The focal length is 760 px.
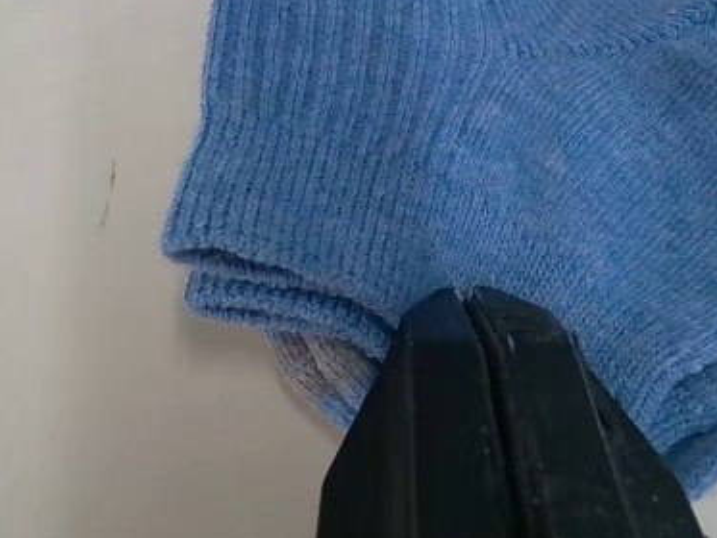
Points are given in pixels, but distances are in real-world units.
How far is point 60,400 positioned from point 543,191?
7.1 centimetres

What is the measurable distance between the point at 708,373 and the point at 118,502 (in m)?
0.07

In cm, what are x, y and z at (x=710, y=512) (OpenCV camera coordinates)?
(4.6, 3.2, 9.8)

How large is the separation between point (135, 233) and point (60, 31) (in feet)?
0.14

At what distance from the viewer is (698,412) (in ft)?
0.30

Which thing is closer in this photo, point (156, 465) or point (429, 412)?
point (429, 412)

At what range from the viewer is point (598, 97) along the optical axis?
109 mm

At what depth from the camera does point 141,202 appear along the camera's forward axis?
0.11 meters

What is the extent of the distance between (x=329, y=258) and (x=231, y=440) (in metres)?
0.03

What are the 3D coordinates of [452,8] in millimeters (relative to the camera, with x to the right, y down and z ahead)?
(14, -40, 114)

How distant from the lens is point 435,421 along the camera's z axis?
0.07m

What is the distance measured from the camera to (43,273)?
110 mm

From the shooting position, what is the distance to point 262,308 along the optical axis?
0.312 feet

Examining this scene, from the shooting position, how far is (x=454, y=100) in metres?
0.11

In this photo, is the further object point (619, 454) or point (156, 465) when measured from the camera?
point (156, 465)

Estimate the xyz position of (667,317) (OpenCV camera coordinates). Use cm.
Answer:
(3.9, 0.6, 9.4)

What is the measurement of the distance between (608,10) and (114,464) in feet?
0.31

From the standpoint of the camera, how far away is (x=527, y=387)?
0.07m

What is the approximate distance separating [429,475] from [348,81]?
0.207 feet

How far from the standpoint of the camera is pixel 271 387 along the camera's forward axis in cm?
9.8

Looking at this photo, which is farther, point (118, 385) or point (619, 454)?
point (118, 385)
